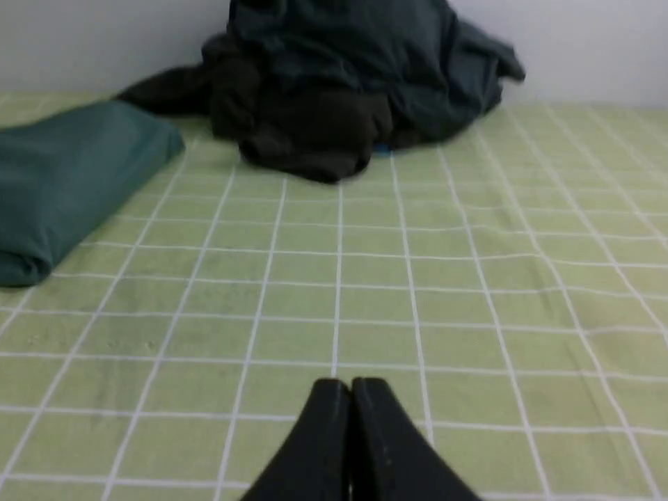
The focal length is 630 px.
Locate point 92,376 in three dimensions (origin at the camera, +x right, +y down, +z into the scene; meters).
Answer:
(-0.130, 0.068, 0.339)

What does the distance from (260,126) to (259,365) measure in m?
0.317

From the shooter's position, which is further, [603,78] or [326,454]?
[603,78]

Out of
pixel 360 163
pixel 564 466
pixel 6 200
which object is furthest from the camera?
pixel 360 163

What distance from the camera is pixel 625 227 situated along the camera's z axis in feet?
1.654

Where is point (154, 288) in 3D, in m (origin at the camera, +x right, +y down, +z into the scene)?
(-0.117, 0.025, 0.412)

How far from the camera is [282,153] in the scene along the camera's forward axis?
0.567 m

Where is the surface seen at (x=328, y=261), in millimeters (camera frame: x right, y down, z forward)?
(-4, 8, 446)

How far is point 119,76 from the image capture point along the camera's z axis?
757 mm

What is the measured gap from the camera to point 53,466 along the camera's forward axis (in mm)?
288

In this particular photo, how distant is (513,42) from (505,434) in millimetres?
545

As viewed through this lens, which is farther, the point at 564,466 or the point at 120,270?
the point at 120,270

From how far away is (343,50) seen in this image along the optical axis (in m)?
0.593

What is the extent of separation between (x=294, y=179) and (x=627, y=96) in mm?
452

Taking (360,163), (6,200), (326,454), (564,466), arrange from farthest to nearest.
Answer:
1. (360,163)
2. (6,200)
3. (564,466)
4. (326,454)

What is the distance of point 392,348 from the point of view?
36.5cm

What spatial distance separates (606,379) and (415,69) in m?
0.359

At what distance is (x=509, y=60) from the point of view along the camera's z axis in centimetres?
68.2

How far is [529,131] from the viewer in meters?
0.683

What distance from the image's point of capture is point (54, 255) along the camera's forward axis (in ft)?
1.361

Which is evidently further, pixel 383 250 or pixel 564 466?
pixel 383 250

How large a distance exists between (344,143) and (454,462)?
1.106 feet

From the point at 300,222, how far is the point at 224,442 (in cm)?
22.5
